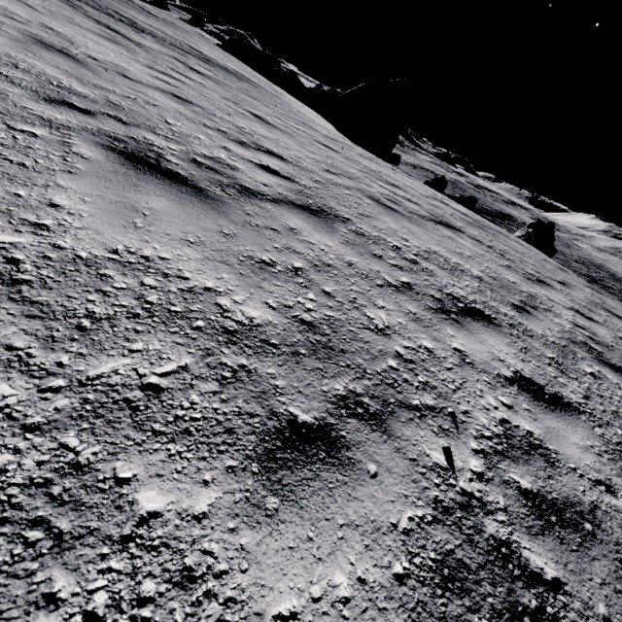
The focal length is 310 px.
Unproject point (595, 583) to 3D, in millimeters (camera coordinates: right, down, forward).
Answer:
(1292, 1239, 1413)

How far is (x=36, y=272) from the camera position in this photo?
4.79 ft

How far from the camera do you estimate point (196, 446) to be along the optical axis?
3.79ft

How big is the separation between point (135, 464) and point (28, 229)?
57.1 inches

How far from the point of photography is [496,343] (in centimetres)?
302

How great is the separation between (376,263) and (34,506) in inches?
121

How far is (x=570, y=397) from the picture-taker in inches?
109

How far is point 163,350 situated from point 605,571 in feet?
7.68

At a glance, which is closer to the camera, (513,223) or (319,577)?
(319,577)

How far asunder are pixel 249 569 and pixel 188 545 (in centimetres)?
20

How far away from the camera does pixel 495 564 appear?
1.29 meters

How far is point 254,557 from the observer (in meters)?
0.97

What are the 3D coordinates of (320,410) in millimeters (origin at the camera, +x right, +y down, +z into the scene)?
(45, 489, 1525)

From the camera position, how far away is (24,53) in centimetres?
396

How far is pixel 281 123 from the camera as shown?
27.8ft

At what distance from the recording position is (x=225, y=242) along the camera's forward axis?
7.90ft

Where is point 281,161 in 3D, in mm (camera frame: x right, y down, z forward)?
(-491, -2470, 5148)

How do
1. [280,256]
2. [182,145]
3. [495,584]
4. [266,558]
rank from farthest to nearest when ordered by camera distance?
[182,145] → [280,256] → [495,584] → [266,558]

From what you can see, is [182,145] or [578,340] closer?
[182,145]

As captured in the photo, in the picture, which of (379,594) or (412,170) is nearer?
(379,594)

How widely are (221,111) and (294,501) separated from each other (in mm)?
7330

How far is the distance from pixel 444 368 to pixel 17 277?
2537 millimetres

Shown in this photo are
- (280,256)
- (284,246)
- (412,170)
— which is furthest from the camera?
(412,170)
